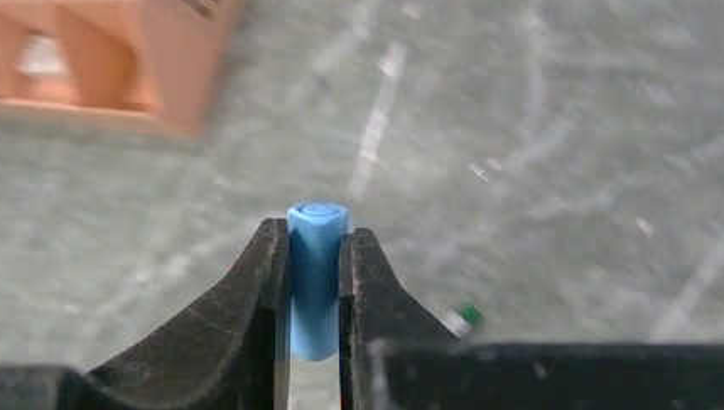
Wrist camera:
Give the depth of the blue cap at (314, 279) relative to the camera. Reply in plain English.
The blue cap at (314, 279) sits 5.7in from the camera.
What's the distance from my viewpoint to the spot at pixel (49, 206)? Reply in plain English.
The distance between the lens and the spot at pixel (49, 206) is 21.8in.
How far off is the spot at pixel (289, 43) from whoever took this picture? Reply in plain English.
From where the picture was taken, the spot at pixel (289, 43) is about 19.4in away.
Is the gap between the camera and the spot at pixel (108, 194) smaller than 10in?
no
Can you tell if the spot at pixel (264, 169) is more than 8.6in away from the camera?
yes
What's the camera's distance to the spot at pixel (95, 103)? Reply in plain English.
The distance from the camera to the spot at pixel (95, 103) comes out to 20.6in.
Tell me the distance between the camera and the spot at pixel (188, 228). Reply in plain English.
The estimated depth of the spot at pixel (188, 228) from the camera is 19.1in.
